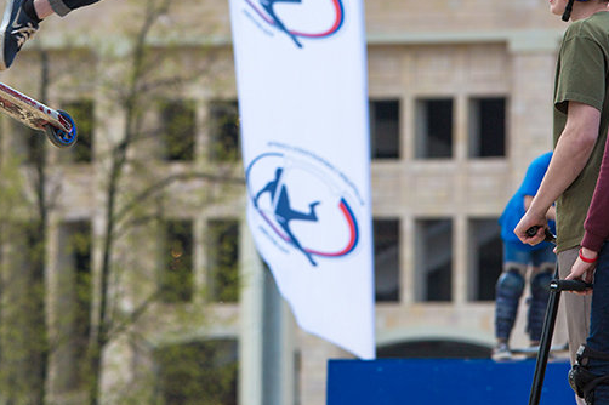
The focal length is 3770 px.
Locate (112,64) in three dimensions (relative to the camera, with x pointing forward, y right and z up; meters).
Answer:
(79.73, -4.07, 2.91)

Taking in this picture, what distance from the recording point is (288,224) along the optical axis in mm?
31672

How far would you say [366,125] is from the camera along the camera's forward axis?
109ft

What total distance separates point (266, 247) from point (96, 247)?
149ft

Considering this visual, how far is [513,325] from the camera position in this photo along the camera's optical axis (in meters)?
29.5

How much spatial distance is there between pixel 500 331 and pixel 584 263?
13.6 metres

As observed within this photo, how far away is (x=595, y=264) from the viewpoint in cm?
1617

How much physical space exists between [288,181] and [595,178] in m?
15.0

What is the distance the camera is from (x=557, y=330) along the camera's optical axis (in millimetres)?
30418

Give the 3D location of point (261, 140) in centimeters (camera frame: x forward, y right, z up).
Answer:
(3213, -37, 53)

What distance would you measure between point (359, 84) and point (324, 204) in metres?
1.31

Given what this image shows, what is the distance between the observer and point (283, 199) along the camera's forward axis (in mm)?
31932

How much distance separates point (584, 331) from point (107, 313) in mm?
59243

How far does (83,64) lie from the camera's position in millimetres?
79271

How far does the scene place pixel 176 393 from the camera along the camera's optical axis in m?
75.9

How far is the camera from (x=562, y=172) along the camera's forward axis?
16.9 meters

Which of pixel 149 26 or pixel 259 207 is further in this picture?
pixel 149 26

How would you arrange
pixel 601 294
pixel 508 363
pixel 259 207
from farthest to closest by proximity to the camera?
pixel 259 207
pixel 508 363
pixel 601 294

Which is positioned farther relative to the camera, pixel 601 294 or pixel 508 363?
pixel 508 363

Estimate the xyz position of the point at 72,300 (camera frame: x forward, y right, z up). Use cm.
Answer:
(7780, -479, -202)

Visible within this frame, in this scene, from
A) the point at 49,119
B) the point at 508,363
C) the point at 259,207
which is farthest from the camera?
the point at 259,207

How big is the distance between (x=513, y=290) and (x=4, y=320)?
1693 inches
